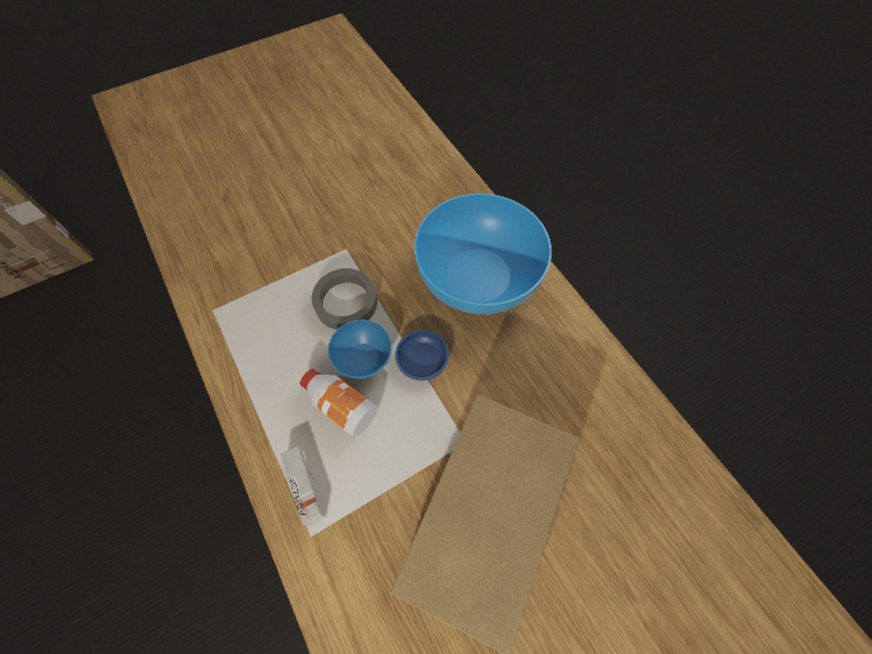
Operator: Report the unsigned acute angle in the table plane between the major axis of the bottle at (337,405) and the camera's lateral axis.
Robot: ~37 deg
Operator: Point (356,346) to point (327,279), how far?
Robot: ~12.2 cm
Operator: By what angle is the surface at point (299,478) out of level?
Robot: ~1 deg
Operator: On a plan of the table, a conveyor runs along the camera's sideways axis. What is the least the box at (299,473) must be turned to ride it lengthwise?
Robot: ~65 deg
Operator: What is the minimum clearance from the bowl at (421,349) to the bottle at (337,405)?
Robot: ~6.3 cm
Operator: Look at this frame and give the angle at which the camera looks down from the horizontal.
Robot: ~63 deg
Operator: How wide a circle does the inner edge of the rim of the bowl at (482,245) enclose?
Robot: ~20.1 cm
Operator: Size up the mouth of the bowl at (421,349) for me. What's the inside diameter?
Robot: ~7.3 cm
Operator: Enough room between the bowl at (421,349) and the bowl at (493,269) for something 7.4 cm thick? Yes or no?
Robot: no
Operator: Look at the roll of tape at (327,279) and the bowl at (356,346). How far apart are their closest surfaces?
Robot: ~1.1 cm
